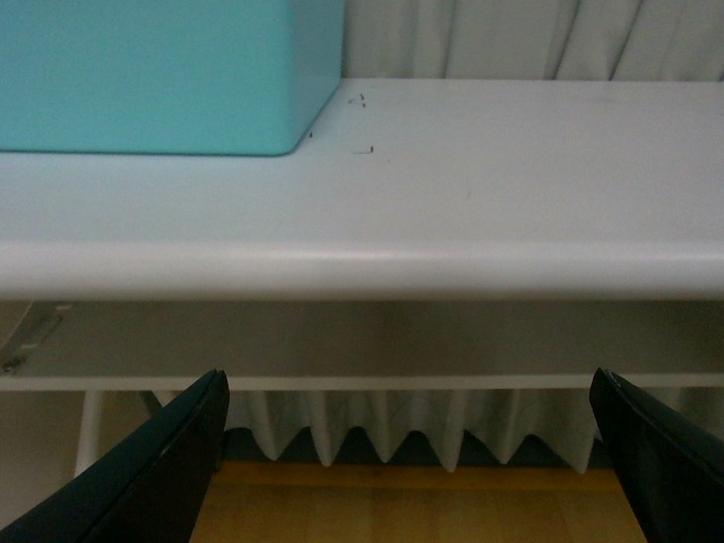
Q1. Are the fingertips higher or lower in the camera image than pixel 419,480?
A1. higher

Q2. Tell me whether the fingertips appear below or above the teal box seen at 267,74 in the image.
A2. below

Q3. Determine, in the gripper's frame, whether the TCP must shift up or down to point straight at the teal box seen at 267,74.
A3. up

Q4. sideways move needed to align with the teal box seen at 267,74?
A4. 0.067m left

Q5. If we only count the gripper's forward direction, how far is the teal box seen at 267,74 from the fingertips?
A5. 0.226m

